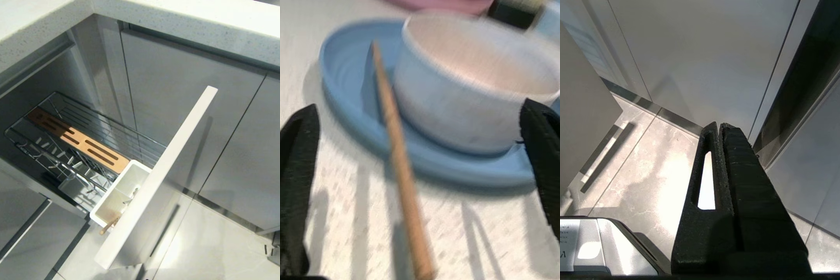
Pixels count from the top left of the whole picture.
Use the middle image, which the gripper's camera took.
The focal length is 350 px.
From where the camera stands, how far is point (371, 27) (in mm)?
302

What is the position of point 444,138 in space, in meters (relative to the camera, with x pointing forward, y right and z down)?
(0.228, 0.015, -0.001)

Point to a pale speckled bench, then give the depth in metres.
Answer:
(290, 14), 0.343 metres

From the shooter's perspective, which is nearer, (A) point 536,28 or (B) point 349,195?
(B) point 349,195

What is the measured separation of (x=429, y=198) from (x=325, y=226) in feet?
0.21

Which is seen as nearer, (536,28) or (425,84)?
(425,84)

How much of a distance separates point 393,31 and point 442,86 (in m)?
0.14

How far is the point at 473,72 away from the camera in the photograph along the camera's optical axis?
0.29 metres

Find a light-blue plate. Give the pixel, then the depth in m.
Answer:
(349, 62), 0.275 m

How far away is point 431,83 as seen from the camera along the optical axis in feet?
0.68

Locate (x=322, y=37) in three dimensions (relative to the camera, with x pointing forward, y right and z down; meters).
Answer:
(0.323, -0.094, -0.098)

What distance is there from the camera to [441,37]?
27.0 cm

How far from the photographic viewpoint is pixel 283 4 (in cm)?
35.6

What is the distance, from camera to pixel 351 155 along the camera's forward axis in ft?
0.70

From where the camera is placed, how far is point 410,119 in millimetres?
238

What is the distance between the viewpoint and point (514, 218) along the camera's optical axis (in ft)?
0.70

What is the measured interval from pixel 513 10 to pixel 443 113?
360 millimetres

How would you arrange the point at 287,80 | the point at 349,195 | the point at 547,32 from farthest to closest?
the point at 547,32, the point at 287,80, the point at 349,195

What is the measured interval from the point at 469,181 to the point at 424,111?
0.170ft
